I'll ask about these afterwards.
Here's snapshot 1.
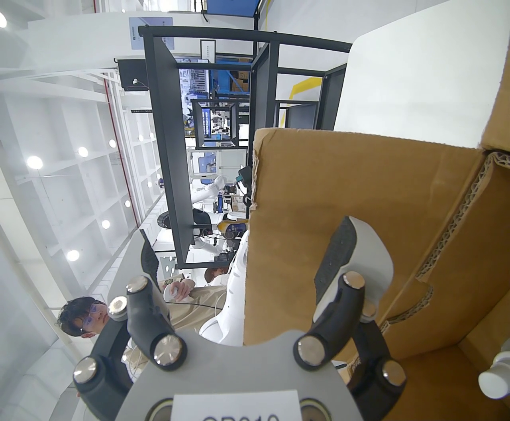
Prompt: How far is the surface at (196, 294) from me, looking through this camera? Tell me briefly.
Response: Roughly 100.9 cm from the viewpoint.

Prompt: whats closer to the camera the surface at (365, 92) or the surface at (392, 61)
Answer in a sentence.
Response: The surface at (392, 61) is nearer.

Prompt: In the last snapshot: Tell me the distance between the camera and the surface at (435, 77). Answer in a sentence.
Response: The camera is 22.7 cm from the surface at (435, 77).

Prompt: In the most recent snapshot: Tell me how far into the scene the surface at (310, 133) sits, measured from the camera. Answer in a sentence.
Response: I'd estimate 11.6 cm.

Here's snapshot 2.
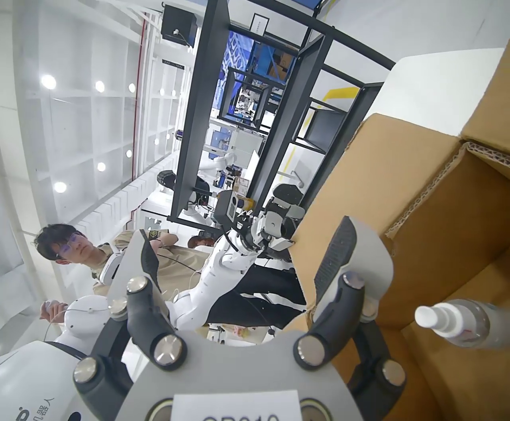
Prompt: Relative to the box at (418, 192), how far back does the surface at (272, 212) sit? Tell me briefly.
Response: Around 25.8 cm, I think.

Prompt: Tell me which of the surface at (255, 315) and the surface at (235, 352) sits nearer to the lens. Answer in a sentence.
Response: The closer one is the surface at (235, 352).

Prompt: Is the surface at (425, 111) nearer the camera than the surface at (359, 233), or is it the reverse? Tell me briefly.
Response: the surface at (359, 233)

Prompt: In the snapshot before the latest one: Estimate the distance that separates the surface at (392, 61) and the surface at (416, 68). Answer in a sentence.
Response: They're about 5.8 cm apart.

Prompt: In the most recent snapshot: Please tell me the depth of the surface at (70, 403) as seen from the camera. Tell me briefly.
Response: Approximately 30.6 cm.

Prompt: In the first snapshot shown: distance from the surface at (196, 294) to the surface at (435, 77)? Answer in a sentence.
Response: They're about 111.4 cm apart.

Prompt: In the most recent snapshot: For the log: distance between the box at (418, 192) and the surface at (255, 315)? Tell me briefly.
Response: approx 99.2 cm

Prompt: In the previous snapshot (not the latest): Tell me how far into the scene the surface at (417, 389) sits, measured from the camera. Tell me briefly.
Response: Approximately 17.6 cm.

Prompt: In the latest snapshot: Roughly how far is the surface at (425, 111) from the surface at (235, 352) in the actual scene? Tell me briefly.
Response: roughly 47.2 cm

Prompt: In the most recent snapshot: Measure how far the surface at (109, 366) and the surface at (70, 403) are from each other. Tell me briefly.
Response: Approximately 44.6 cm.

